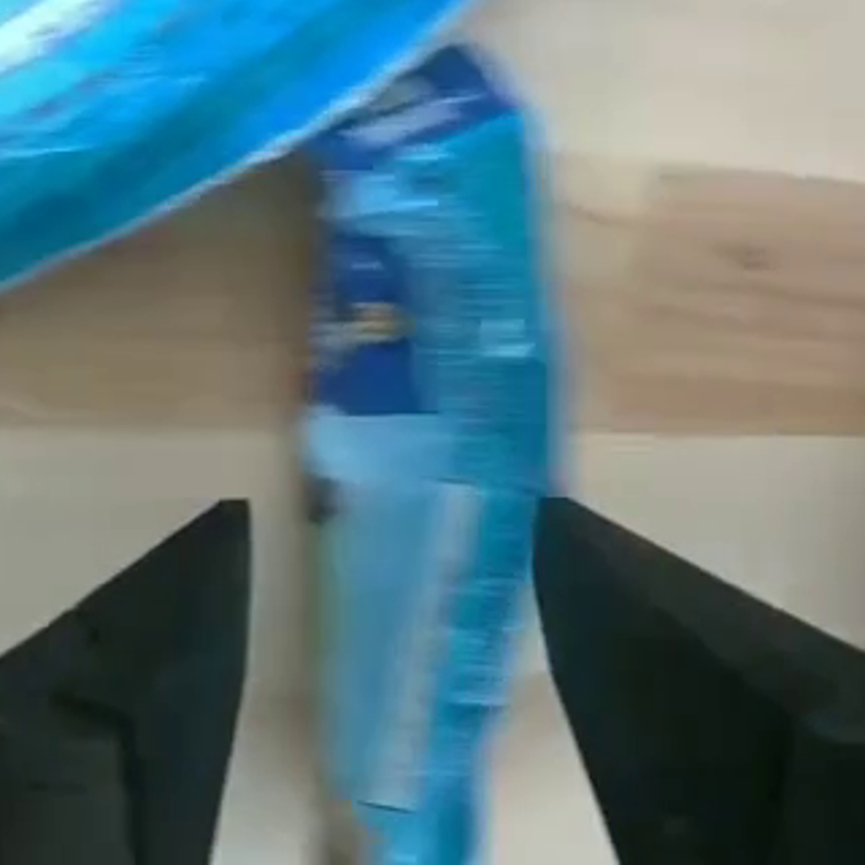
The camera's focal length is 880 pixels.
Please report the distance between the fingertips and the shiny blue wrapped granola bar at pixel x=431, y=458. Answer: Something like 1.0 centimetres.
